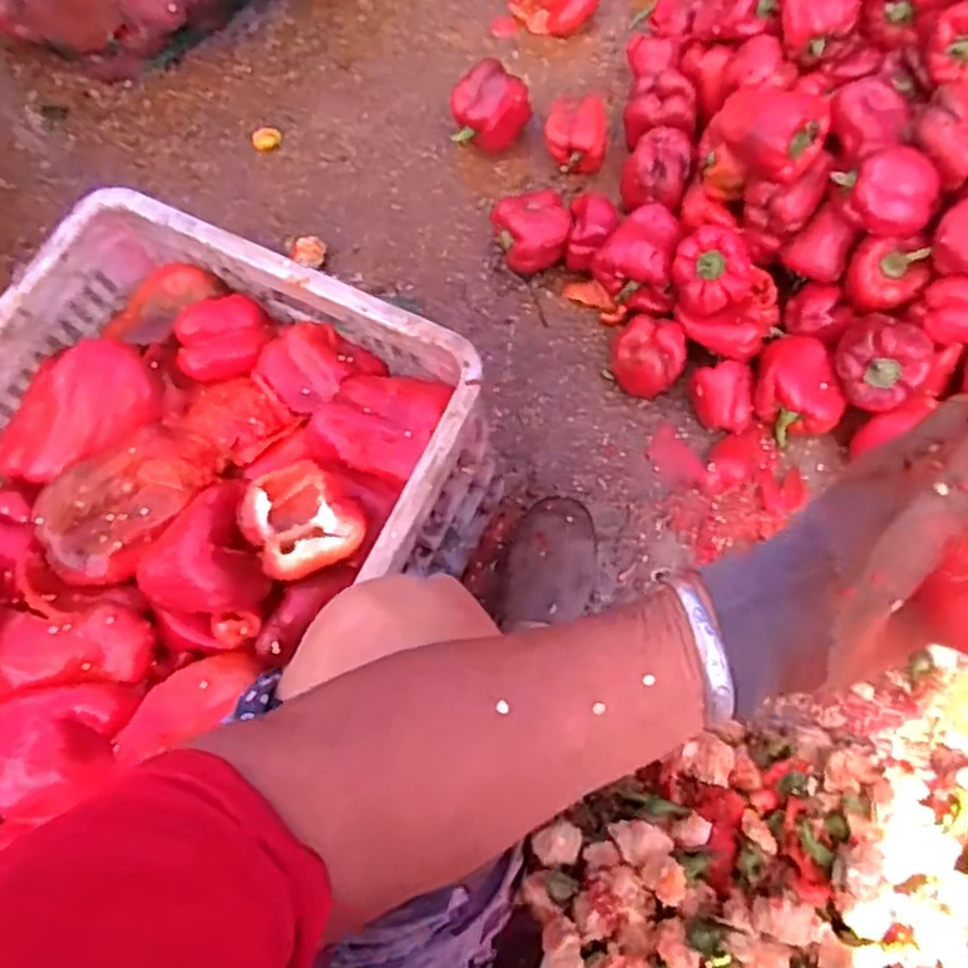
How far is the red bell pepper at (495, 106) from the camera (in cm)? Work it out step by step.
Endpoints: (490, 57), (490, 154)
True size ≈ 11.5 cm
Size in pixels = 154 - 57 = 97 px
Focal length ≈ 770 px
Distance from the camera = focal length × true size / size in pixels = 770 × 11.5 / 97 = 91.3 cm
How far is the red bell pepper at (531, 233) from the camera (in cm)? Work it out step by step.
Endpoints: (531, 191), (531, 276)
True size ≈ 9.7 cm
Size in pixels = 276 - 191 = 85 px
Distance from the camera = focal length × true size / size in pixels = 770 × 9.7 / 85 = 87.9 cm
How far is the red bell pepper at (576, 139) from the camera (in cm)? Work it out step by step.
Endpoints: (586, 95), (586, 174)
True size ≈ 9.5 cm
Size in pixels = 174 - 95 = 79 px
Distance from the camera = focal length × true size / size in pixels = 770 × 9.5 / 79 = 92.6 cm
